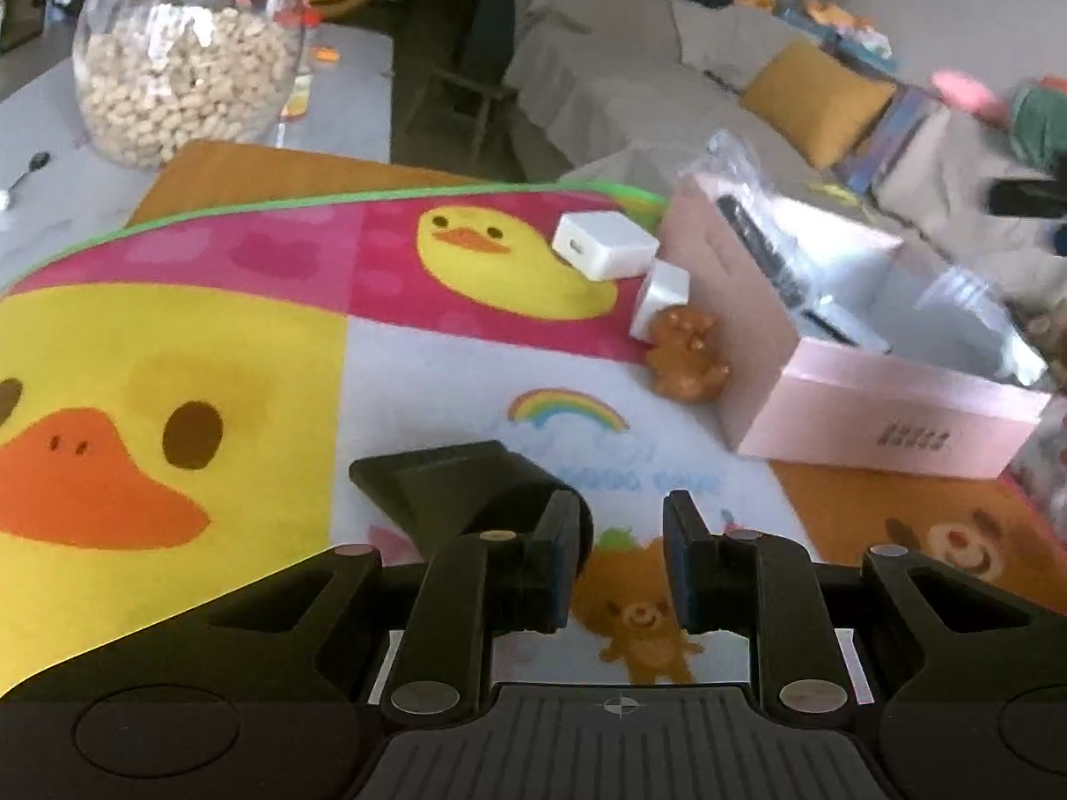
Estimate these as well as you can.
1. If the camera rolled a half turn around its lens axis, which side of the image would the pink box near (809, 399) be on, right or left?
left
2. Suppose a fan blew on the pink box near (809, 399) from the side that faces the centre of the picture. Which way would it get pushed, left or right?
right
